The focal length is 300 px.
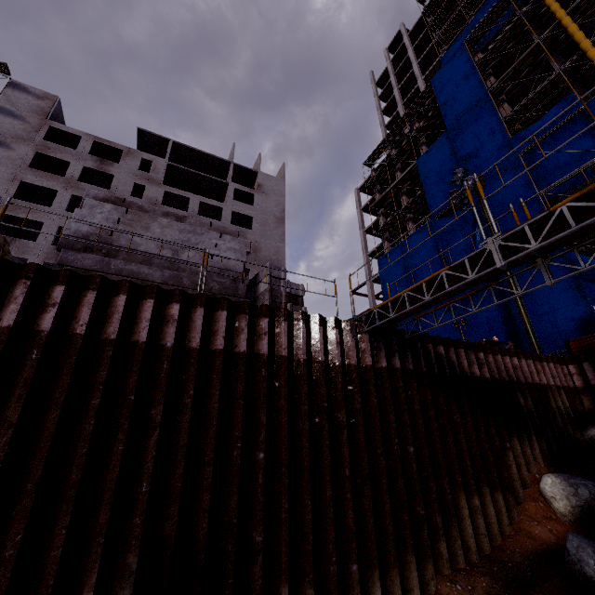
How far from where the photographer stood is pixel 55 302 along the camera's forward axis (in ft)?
17.4

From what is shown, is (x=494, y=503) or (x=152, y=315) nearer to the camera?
(x=152, y=315)

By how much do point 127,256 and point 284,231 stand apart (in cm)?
3486

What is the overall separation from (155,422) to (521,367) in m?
12.5

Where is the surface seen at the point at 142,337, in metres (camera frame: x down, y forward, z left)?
(0.78, 5.72, 2.98)

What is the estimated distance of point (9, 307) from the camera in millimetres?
5023

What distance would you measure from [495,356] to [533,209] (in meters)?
15.8

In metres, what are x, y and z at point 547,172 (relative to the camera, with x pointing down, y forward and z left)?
(-8.71, 20.72, -17.38)

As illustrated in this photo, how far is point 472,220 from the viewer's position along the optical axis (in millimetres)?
24516

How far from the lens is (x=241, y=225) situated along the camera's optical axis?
4162 cm

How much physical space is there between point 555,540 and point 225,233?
11866 millimetres

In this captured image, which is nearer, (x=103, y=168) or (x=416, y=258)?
(x=416, y=258)

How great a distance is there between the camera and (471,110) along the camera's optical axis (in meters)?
26.8

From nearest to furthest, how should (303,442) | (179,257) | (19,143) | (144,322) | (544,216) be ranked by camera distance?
(544,216)
(144,322)
(303,442)
(179,257)
(19,143)

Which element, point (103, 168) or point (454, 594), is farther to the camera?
point (103, 168)

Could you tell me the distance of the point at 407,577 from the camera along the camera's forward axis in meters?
6.26

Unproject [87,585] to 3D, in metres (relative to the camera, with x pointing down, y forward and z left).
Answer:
(4.02, 4.16, 2.93)

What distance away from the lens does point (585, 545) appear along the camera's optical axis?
5664 millimetres

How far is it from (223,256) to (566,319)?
20819mm

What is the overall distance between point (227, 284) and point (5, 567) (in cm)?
584

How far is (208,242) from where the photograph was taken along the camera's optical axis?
8.02 metres

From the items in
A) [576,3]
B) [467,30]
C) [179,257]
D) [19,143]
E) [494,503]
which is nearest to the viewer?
[179,257]

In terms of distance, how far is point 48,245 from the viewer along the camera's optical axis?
89.0 ft
